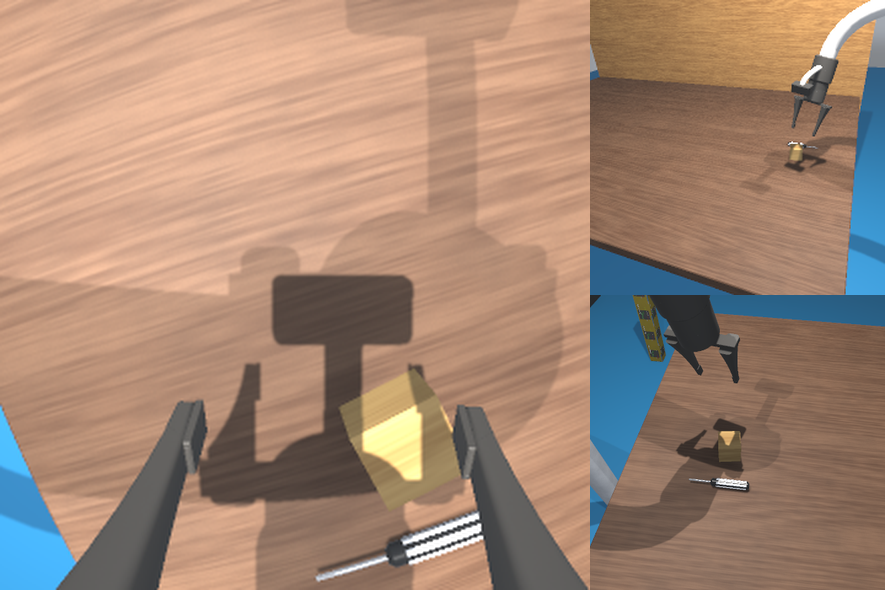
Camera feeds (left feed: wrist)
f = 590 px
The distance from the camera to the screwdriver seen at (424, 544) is 28 centimeters.
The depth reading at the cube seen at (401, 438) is 24 centimeters.
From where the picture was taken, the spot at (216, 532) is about 28 centimeters away.
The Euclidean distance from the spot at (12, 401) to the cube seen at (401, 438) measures 19 centimeters.
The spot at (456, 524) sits 28 centimeters from the camera.
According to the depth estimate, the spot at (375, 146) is 26 centimeters from the camera.
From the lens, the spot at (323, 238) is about 26 centimeters away.
